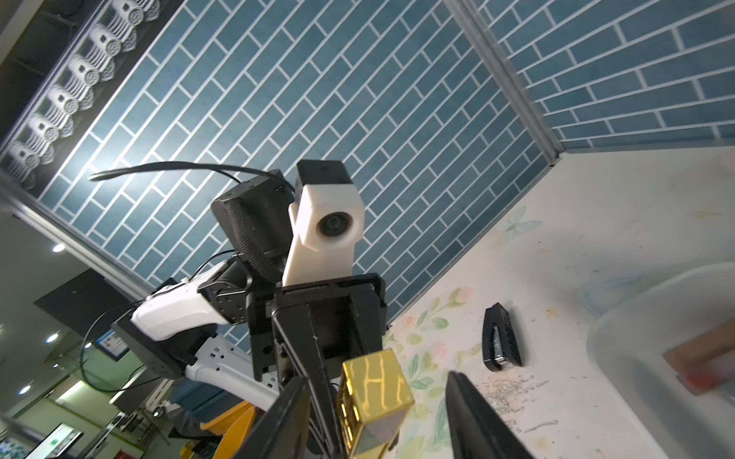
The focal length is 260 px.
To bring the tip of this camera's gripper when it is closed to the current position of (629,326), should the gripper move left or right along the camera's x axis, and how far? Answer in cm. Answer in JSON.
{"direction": "right", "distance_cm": 28.0}

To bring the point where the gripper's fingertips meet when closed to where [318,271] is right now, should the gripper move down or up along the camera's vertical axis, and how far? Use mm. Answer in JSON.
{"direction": "up", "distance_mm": 29}

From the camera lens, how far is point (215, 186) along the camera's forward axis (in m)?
0.639

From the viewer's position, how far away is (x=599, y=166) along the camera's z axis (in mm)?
534

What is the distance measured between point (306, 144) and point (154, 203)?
0.394m

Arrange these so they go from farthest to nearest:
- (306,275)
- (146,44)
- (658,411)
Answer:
1. (146,44)
2. (658,411)
3. (306,275)

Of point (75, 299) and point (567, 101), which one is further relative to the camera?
point (75, 299)

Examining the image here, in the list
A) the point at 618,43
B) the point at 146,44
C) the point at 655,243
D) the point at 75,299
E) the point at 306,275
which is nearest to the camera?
the point at 306,275

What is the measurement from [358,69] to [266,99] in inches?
8.90

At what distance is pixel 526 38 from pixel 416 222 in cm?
44.2

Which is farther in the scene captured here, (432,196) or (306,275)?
(432,196)

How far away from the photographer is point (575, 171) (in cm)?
57.7

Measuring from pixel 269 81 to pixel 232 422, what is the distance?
3.087ft

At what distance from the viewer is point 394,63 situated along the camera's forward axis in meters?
0.618

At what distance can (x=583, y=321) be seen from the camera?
359 millimetres

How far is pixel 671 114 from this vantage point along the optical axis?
43.1 cm

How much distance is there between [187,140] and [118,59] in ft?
0.600

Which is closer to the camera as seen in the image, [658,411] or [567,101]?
[658,411]

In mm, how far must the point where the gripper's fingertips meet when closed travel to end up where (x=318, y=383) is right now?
60

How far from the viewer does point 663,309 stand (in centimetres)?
26.3

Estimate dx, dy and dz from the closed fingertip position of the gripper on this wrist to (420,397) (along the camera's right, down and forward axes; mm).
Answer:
(89, 218, 371)

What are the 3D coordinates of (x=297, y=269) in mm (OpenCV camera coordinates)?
(-48, 20, 170)

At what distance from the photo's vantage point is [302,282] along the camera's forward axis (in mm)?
176

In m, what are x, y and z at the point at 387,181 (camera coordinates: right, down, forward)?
(0.045, -0.137, 0.682)

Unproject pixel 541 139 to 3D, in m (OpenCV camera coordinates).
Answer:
(0.448, -0.242, 0.679)

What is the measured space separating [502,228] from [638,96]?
314mm

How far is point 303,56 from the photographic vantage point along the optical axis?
592mm
